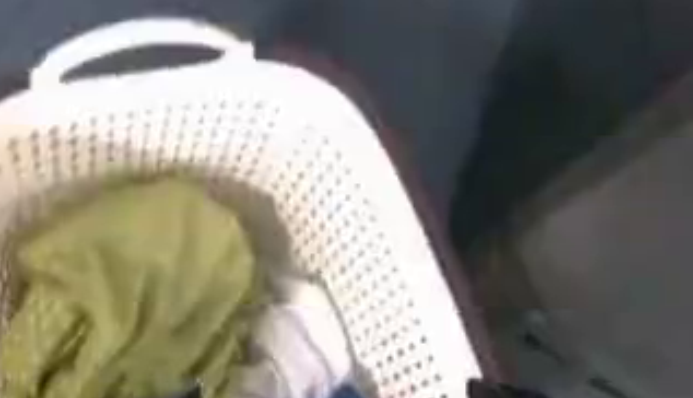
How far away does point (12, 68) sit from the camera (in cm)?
49.8

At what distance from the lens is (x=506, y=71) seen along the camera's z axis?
62.2cm

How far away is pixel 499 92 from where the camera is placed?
60.8 cm

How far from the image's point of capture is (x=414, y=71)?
0.596 metres

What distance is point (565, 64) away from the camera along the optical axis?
0.645 metres

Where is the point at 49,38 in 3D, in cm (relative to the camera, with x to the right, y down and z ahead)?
(-21.8, -11.7, 51.8)

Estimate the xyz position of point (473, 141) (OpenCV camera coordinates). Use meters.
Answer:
(0.099, -0.045, 0.579)

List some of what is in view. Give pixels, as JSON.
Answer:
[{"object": "green cloth", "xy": [123, 315]}]

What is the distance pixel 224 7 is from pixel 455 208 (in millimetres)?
241

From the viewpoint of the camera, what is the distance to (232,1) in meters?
0.580

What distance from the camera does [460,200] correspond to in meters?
0.551

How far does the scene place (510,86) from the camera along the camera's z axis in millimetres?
615
